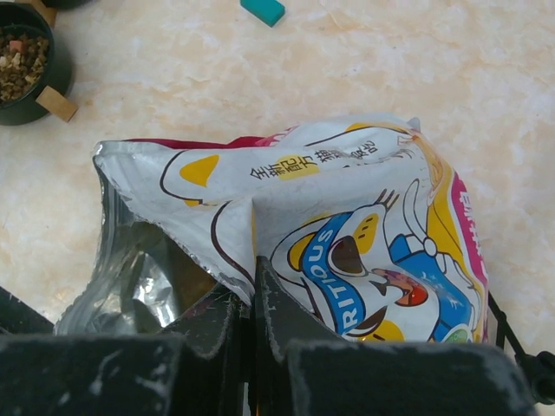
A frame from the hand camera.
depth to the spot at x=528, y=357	313mm
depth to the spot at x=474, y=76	434mm
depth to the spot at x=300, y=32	445mm
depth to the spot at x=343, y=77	433mm
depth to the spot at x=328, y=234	182mm
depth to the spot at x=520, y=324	381mm
